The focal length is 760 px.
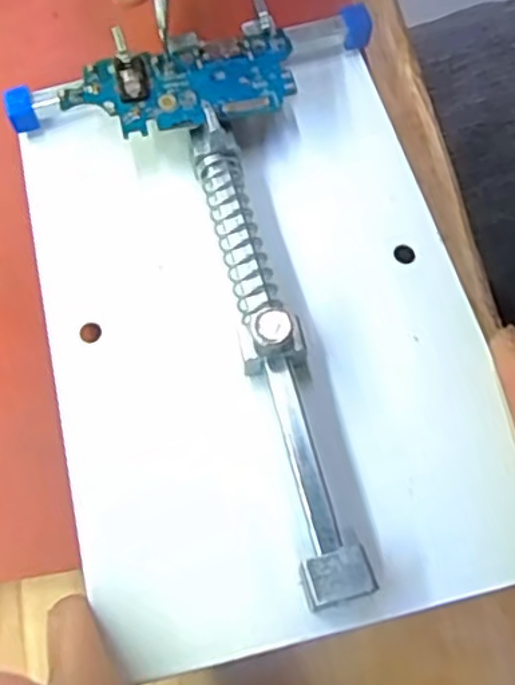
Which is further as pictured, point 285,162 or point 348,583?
point 285,162

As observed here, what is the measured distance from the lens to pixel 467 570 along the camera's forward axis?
0.134 m

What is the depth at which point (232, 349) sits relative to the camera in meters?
0.145

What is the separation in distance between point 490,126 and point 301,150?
179 millimetres

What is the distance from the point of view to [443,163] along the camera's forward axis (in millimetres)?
176

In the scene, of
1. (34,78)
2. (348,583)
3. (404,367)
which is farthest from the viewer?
(34,78)

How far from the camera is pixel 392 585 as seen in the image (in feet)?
0.437

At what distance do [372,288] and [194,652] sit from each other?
0.072 metres

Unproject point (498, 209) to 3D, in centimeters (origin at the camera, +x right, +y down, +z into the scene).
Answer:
(10.0, -5.7, 32.1)

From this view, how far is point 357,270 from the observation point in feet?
0.502

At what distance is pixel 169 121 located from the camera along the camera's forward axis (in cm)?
14.7

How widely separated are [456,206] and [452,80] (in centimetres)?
16.6

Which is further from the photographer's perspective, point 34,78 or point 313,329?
point 34,78

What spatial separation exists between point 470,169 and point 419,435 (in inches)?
7.95

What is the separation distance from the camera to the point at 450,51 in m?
0.322

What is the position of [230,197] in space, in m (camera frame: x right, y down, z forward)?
(-0.006, -0.031, 0.157)

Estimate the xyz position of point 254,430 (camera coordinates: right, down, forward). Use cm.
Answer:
(-0.1, 1.5, 14.0)

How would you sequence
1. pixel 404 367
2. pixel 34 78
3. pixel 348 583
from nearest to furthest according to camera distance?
pixel 348 583 < pixel 404 367 < pixel 34 78

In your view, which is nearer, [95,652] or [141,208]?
[95,652]

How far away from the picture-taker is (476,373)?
14.6 cm

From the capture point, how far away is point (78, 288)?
0.498 ft

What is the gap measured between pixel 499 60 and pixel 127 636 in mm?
280

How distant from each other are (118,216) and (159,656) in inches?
3.24
